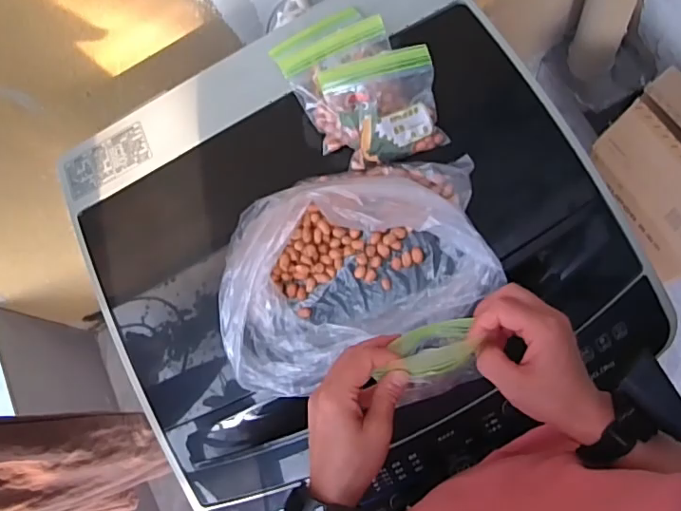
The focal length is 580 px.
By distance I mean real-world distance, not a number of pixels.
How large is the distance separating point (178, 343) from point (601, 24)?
117.5 centimetres

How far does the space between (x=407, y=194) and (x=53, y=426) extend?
391 millimetres

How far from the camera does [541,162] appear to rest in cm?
143.3

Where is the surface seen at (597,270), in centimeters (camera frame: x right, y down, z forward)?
(45.7, 4.3, 96.5)

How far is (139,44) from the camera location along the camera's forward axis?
2.337 feet

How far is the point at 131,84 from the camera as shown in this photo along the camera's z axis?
0.77 metres

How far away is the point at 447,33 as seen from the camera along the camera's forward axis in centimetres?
129.8

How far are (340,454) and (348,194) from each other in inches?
8.67

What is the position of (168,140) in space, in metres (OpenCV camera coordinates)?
(-0.196, -0.129, 0.633)

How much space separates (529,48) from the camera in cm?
131.7

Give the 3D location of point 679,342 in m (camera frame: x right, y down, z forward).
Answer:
(0.855, 0.256, 1.284)

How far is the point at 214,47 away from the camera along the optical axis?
30.98 inches

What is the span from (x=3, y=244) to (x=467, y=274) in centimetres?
88.6

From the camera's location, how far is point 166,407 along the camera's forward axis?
34.87 inches

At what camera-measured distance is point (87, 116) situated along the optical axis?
0.79 metres

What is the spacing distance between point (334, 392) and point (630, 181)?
87.0cm

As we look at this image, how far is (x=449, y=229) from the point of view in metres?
0.51
